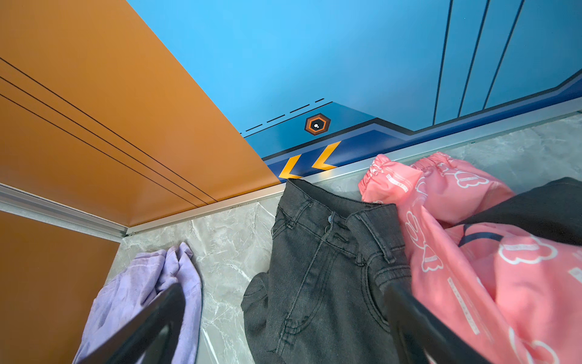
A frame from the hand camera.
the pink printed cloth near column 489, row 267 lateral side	right
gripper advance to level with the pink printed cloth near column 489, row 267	51 mm
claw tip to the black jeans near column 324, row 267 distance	234 mm
